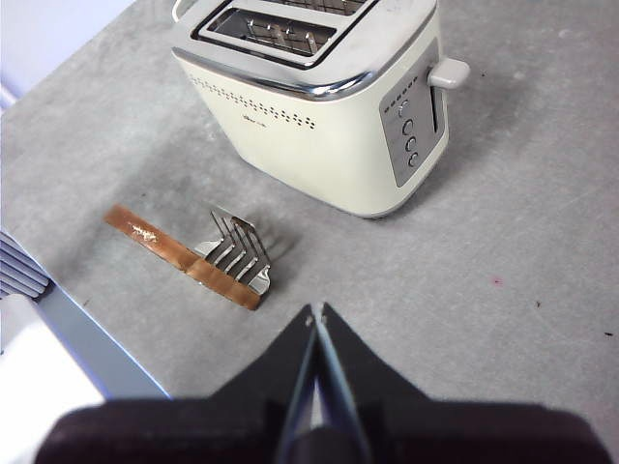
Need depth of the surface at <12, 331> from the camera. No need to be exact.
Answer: approximately 21 inches
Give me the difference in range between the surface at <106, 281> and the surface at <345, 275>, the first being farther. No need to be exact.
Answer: approximately 4 inches
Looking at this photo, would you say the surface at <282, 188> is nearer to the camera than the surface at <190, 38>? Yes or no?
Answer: no
